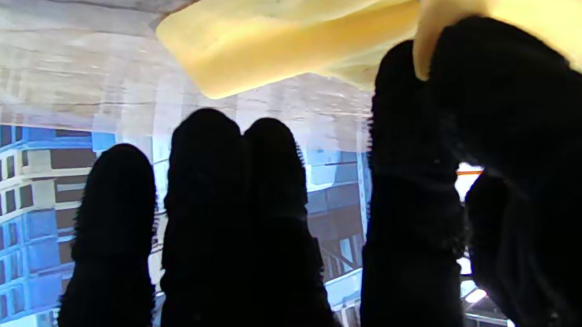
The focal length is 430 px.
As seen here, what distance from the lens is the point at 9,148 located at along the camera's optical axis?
39.0 centimetres

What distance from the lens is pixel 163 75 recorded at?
0.221 meters

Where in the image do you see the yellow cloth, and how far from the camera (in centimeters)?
[289,18], 13.8 centimeters

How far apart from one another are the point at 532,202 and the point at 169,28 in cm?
12.7

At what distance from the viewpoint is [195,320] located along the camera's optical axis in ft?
0.295

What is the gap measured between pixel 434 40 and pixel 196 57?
0.098 meters

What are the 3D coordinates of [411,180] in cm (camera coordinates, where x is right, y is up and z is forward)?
(3.0, -0.4, 10.7)

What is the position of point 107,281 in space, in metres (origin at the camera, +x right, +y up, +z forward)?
(-0.043, -0.027, 0.103)

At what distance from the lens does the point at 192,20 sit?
144 millimetres

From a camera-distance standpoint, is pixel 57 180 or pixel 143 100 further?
pixel 57 180

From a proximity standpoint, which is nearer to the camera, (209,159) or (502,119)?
(502,119)

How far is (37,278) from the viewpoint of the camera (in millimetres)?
392

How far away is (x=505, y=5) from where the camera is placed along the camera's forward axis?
0.310 feet

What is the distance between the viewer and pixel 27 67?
0.662 feet

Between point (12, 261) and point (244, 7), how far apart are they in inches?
14.29

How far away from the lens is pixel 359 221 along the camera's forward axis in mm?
784

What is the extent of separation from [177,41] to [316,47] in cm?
5.2

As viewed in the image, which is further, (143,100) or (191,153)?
(143,100)
